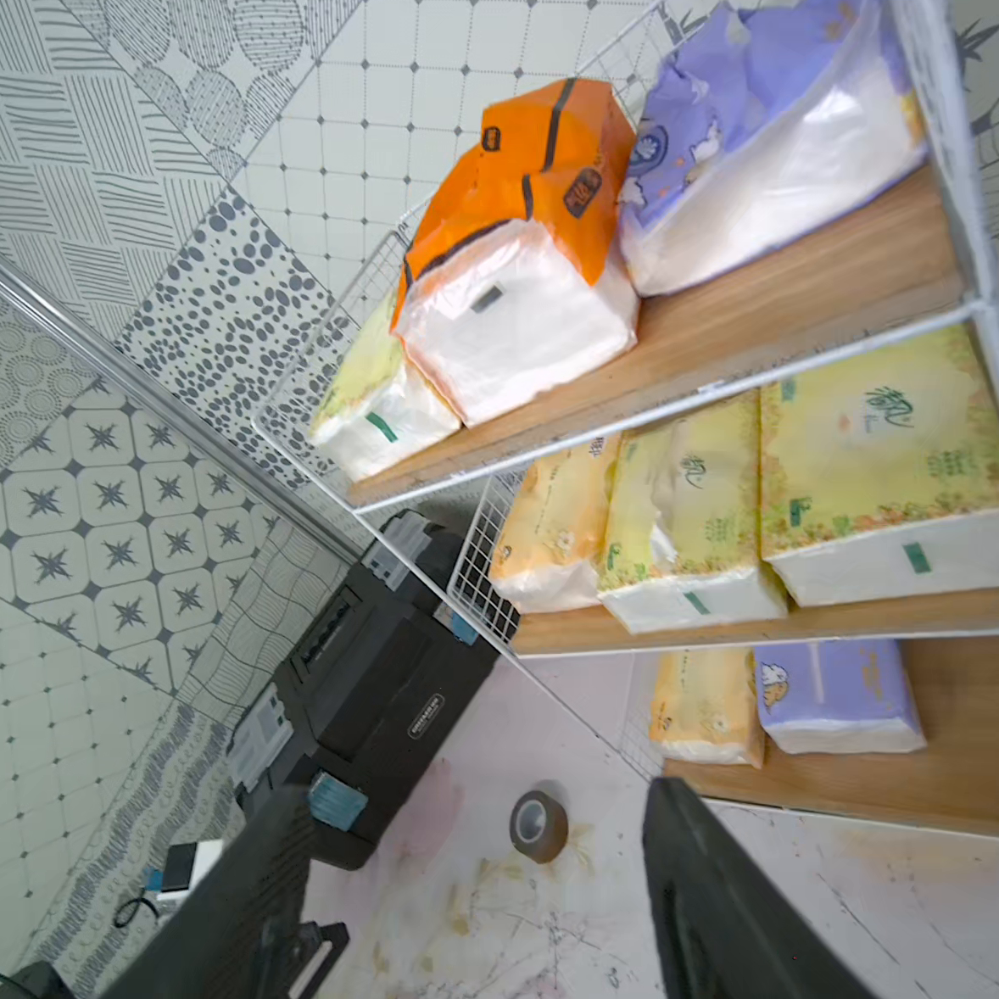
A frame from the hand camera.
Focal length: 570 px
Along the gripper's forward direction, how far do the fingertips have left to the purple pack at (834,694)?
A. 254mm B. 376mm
A
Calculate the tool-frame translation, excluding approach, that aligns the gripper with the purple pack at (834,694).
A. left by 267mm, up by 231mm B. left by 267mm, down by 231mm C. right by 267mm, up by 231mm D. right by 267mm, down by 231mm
D
